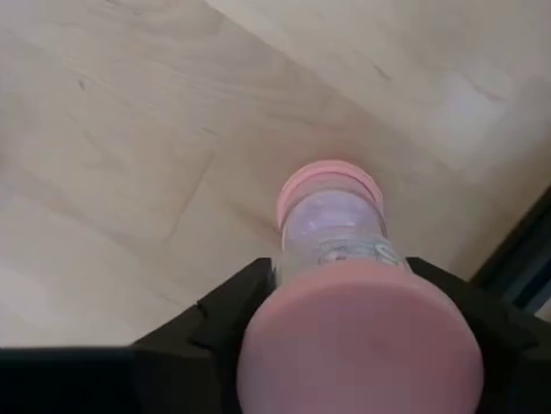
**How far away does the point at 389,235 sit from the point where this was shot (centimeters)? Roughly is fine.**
The depth is 17 centimeters.

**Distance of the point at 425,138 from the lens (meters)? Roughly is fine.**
0.16 meters from the camera.

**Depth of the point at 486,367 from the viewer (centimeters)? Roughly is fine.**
It's about 6 centimeters away.

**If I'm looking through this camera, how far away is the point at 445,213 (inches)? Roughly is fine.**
Roughly 7 inches from the viewpoint.

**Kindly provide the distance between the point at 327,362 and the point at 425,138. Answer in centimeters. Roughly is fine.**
Approximately 12 centimeters.

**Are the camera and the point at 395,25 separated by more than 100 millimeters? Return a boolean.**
True

